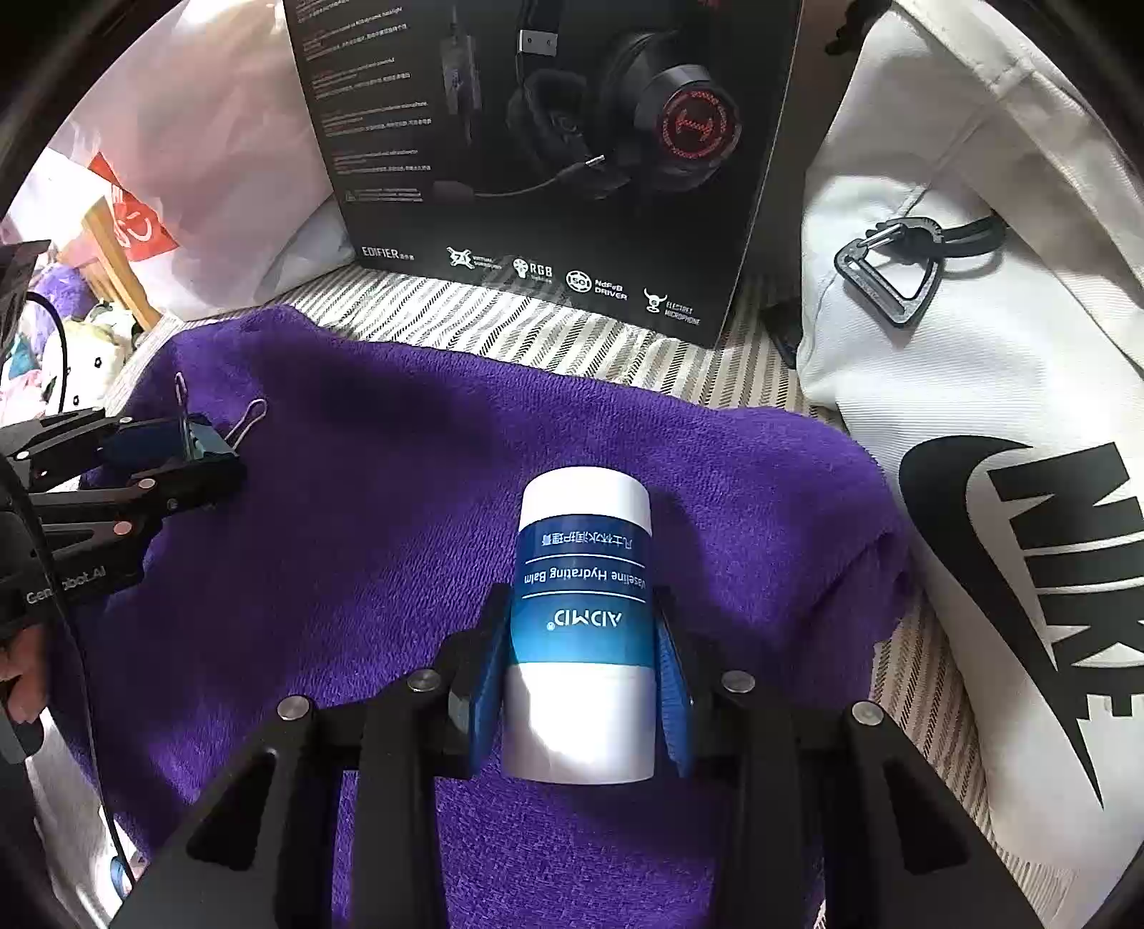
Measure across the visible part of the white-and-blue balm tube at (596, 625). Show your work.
Actual size ≈ 3.2 cm
Edges: (511, 624), (653, 627)
Size in the image = √((653 - 511)² + (627 - 624)²) = 142 px
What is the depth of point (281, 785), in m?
0.04
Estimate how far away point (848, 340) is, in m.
0.12
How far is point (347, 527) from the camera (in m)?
0.14
